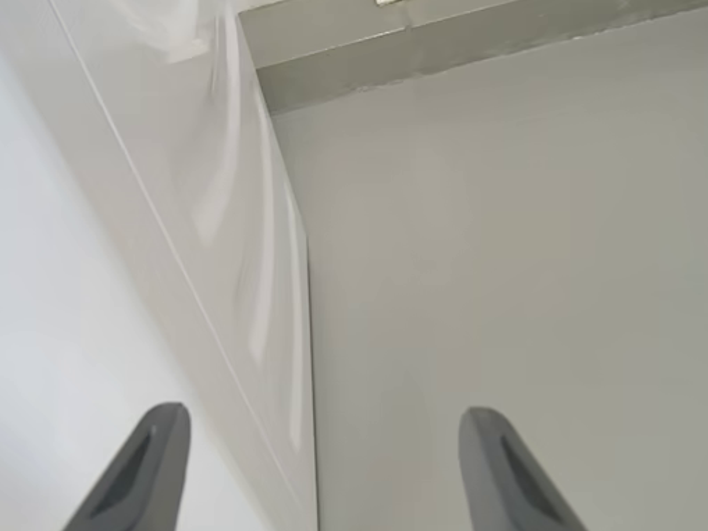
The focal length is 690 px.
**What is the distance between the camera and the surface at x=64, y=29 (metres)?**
I'd estimate 0.233m.

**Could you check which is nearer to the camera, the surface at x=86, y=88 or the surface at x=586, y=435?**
the surface at x=86, y=88

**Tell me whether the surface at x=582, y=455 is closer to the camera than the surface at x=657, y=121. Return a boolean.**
True

